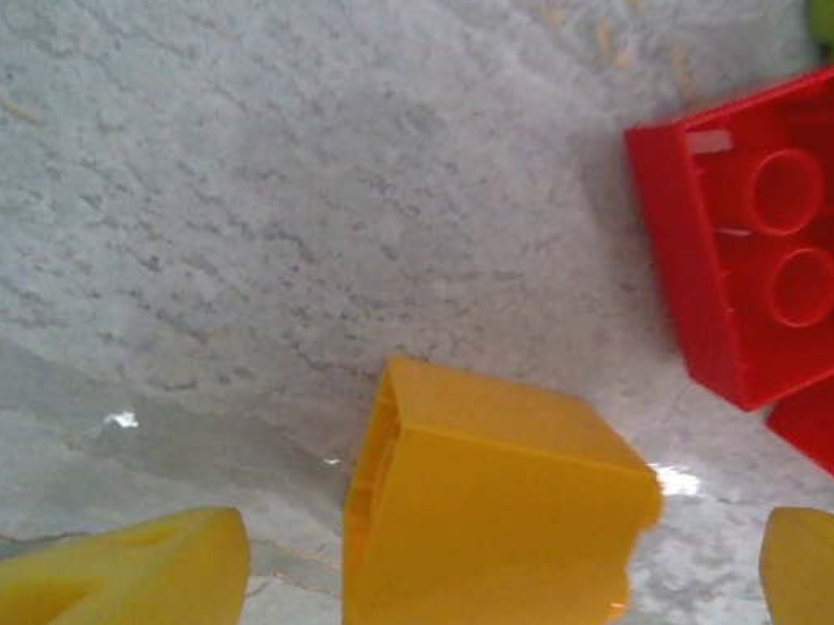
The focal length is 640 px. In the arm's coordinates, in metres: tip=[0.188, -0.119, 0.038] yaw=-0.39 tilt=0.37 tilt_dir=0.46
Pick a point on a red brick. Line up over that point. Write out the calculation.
Red brick: pixel (772, 230)
Where the gripper would land: (503, 544)
Error right in the image ≈ 0.044 m
Error up in the image ≈ 0.044 m
Image right, in the arm's axes = (cos(yaw), sin(yaw)) = (cos(-0.39), sin(-0.39)) = (0.925, -0.380)
Image up, in the arm's axes = (-sin(yaw), cos(yaw)) = (0.380, 0.925)
Move = error right × image right + error up × image up = 0.044 × (0.925, -0.380) + 0.044 × (0.380, 0.925) = (0.057, 0.024) m
Goal = tip + move = (0.188, -0.119) + (0.057, 0.024) = (0.245, -0.095) m
Distance to move = √(0.057² + 0.024²) = 0.062 m
Lined up already (within 0.02 m)? 0.062 ≥ 0.02, so no
